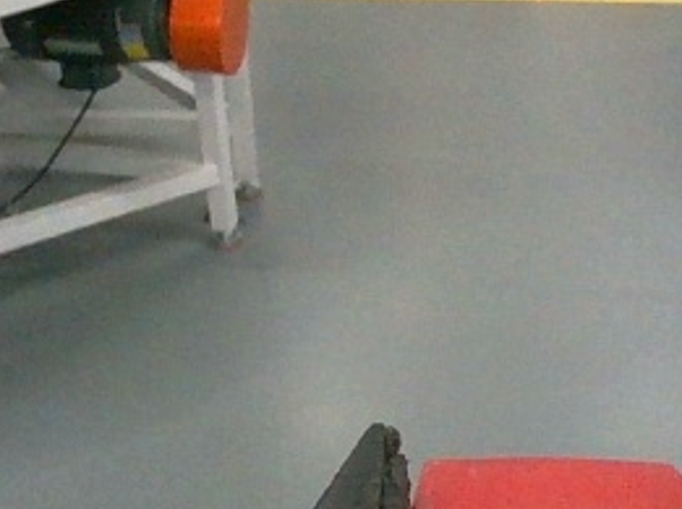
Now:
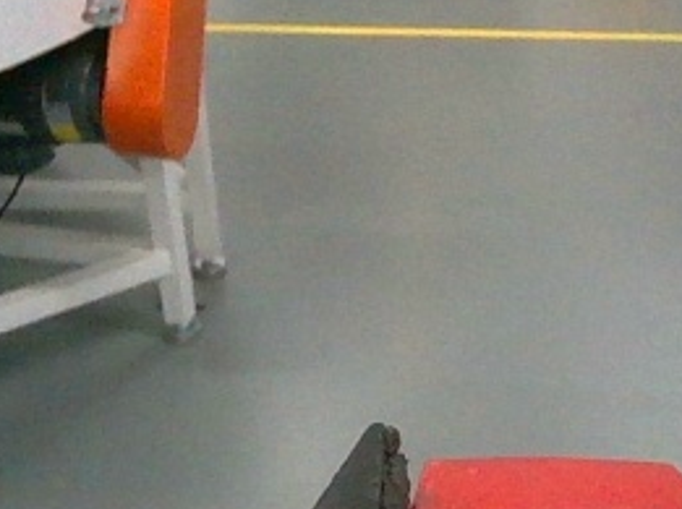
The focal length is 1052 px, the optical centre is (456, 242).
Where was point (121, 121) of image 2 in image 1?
[185, 39]
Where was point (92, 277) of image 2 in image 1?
[151, 185]
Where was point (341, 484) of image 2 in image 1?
on the gripper
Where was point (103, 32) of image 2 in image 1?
out of view
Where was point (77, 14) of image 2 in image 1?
out of view
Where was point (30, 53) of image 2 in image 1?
out of view
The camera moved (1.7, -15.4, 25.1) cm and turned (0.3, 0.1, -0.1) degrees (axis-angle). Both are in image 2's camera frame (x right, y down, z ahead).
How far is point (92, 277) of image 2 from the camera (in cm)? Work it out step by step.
In image 1: (151, 185)
Lens distortion: small
Without the rotation = (151, 185) rotated by (-0.3, -0.1, 0.1) degrees = (149, 190)
Disparity in y = 190 − 277 = -87 px
Pixels from centre = 190 − 242 = -52 px
Depth = (focal length × move down − pixels from centre × move ahead) ÷ disparity = (1052 × (-15.4) − (-52) × 25.1) ÷ (-87) = (-16200.8 − (-1305.2)) ÷ (-87) = -14895.6 ÷ (-87) = 171.2 cm
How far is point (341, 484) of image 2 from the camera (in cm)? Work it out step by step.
In image 1: it moves with the camera, so can't triangulate
Estimated depth ≈ 8.2 cm
